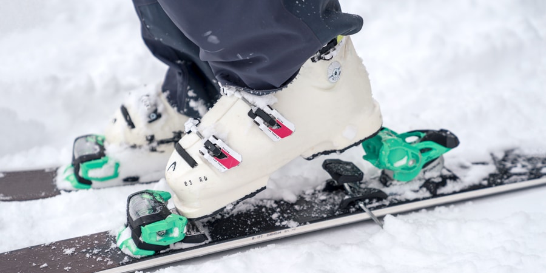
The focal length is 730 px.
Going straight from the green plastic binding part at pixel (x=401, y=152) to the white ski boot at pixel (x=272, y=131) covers 21.0 cm.
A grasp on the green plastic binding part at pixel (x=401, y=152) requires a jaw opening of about 6.6 cm.
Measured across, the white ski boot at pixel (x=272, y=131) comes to 11.6 cm.
